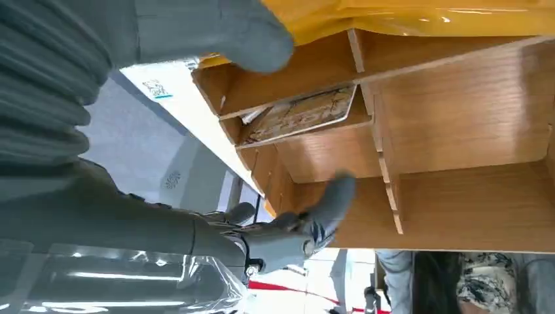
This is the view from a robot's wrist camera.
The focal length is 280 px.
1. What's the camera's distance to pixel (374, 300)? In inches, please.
72.8
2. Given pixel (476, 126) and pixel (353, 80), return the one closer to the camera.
pixel (353, 80)
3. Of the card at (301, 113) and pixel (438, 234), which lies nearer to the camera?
card at (301, 113)
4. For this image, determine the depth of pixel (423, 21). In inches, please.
4.8
